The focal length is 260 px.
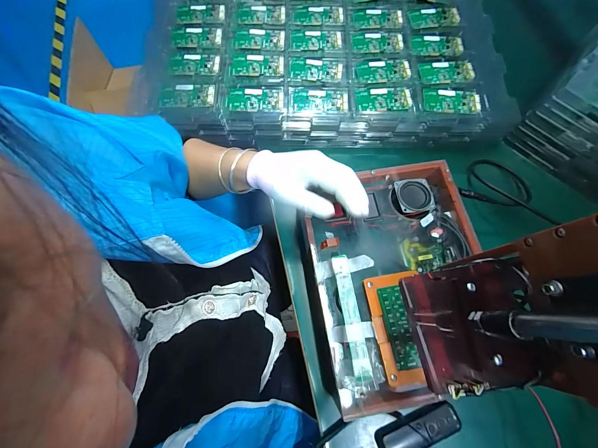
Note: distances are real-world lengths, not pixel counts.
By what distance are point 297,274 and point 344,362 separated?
0.168m

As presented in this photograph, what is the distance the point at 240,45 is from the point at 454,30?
0.421 metres

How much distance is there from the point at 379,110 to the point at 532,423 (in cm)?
52.5

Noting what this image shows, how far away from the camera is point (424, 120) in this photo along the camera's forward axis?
1.482ft

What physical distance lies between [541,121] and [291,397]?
690 millimetres

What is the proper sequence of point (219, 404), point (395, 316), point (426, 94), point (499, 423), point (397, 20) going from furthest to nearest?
1. point (397, 20)
2. point (426, 94)
3. point (499, 423)
4. point (395, 316)
5. point (219, 404)

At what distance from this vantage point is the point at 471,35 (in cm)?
49.9

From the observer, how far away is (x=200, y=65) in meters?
0.476

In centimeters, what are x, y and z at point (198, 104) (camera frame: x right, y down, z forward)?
(-17.5, -20.7, 45.1)

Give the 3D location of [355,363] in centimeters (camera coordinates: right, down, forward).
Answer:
(6.3, 15.6, 29.0)

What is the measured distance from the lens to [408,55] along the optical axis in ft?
1.622

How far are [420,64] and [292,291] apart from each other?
48.0 centimetres

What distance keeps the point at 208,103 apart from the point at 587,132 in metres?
0.635

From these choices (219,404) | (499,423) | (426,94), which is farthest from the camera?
(426,94)

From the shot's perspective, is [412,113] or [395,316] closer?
[395,316]

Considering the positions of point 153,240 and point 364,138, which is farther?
point 364,138

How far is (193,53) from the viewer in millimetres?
488

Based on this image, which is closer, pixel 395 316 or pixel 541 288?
pixel 541 288

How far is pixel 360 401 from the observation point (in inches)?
12.16

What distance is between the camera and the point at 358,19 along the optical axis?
0.522m

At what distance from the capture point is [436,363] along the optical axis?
30.0cm

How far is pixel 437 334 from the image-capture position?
1.022ft

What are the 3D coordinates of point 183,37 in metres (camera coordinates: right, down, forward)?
(-0.221, -0.356, 0.498)
